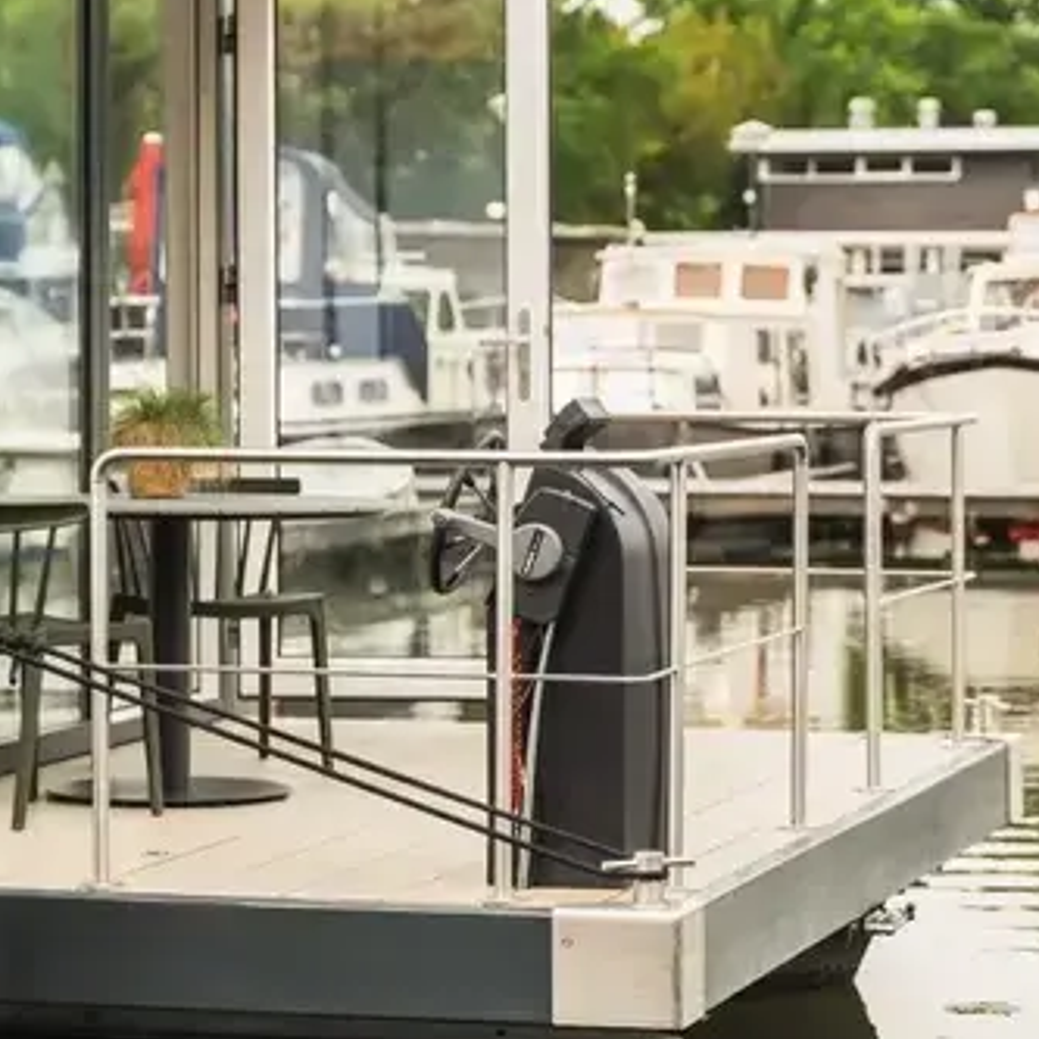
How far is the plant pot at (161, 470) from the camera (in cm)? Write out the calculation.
Opposite edges: (113, 438), (209, 438)
Actual span ≈ 24.4 cm
Span in the image = 209 - 113 = 96 px
Focal length ≈ 4110 px
Distance from the camera = focal length × actual span / span in the image = 4110 × 24.4 / 96 = 1044.6 cm
